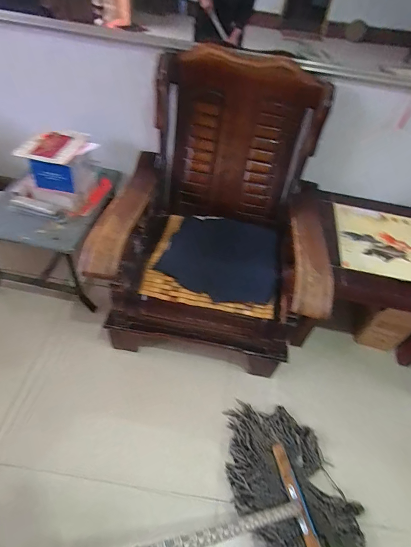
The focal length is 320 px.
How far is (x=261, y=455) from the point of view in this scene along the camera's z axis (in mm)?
1182

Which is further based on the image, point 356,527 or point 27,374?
point 27,374

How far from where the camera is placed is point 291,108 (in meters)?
1.24

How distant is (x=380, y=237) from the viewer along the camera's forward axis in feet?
4.49

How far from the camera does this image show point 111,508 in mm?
1025

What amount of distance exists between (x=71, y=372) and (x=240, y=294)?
79.2cm

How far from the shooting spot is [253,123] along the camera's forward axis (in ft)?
4.27

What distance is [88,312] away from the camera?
5.011ft

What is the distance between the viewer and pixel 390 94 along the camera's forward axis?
4.027 ft

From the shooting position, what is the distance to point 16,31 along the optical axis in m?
1.33

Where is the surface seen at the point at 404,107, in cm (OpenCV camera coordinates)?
(78.2, -65.3, 125.9)

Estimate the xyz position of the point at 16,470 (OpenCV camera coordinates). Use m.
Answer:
(-0.640, 0.667, 1.095)

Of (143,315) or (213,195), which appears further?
(213,195)

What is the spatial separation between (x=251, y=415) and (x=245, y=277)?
554 millimetres

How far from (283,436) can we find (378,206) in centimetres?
112.4

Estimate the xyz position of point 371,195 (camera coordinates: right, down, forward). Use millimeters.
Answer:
(789, -368, 1523)

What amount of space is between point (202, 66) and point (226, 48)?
0.338 ft

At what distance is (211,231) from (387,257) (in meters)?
0.72

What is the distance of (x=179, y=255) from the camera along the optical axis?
4.081ft

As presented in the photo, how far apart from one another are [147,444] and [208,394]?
297 millimetres
